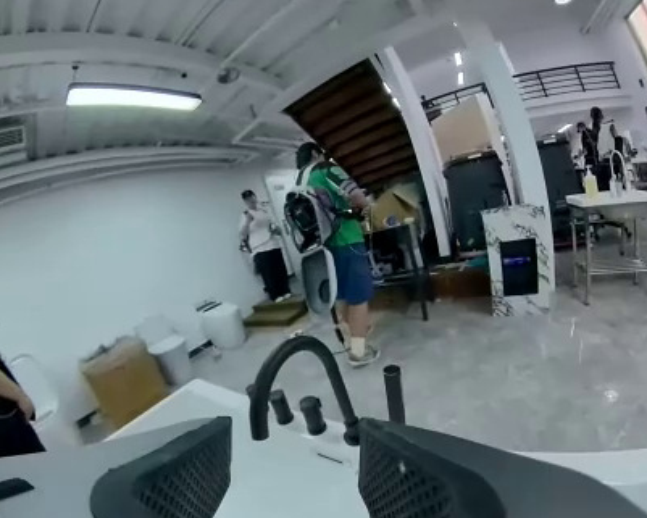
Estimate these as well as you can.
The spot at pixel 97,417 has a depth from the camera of 1.50 metres.
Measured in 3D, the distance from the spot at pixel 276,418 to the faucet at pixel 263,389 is 0.36 metres.
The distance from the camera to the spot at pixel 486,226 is 1.73 metres.
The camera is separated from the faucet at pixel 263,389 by 0.27 metres.
